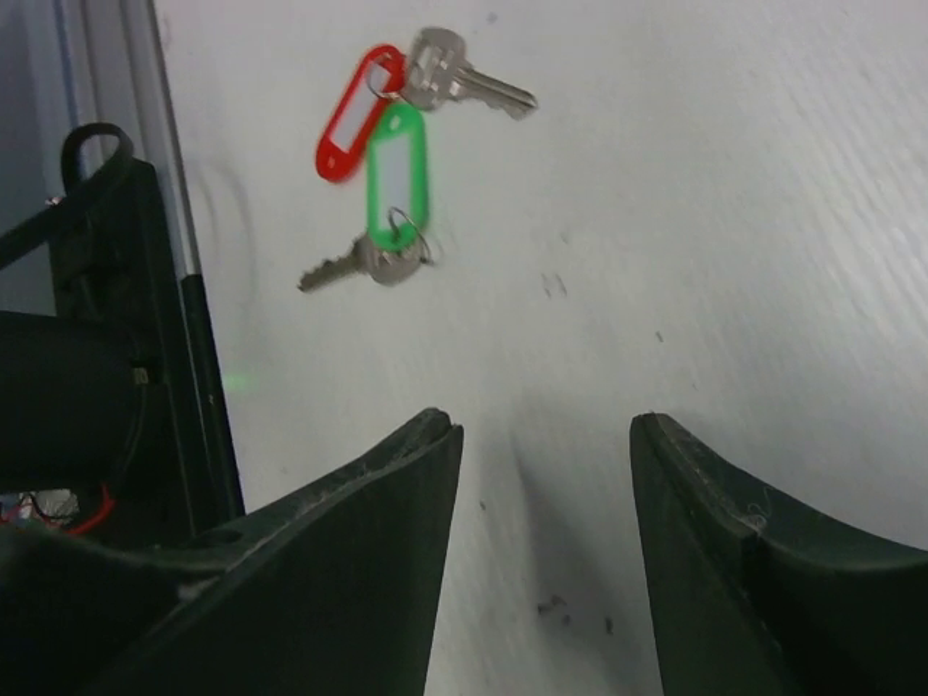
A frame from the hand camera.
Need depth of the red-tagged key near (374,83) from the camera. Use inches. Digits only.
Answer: 8.0
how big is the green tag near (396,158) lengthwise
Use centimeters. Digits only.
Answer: 4.9
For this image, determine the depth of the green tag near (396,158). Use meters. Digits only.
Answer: 0.197
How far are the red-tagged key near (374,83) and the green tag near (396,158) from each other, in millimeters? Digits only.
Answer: 29
